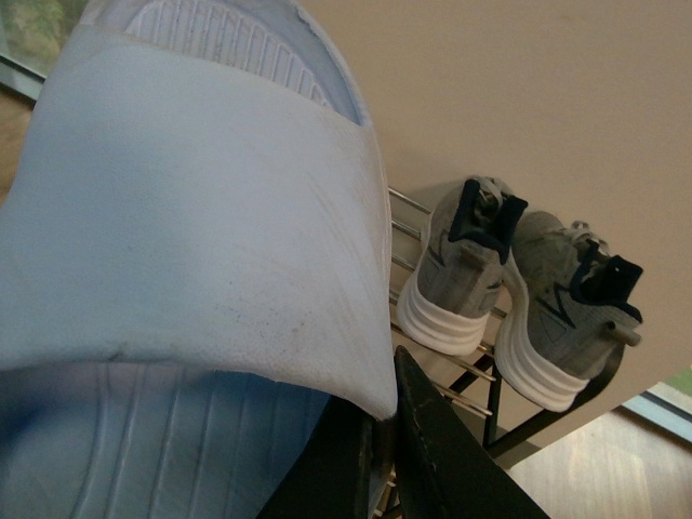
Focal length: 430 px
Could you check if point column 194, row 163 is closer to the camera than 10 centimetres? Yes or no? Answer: Yes.
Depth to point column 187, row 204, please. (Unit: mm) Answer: Roughly 68 millimetres.
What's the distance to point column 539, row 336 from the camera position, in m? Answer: Depth: 0.340 metres.
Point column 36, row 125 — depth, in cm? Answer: Close to 8.2 centimetres.
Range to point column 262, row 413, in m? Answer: Around 0.105 metres.
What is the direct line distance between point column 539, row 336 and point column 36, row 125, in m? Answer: Straight line: 0.345 metres.
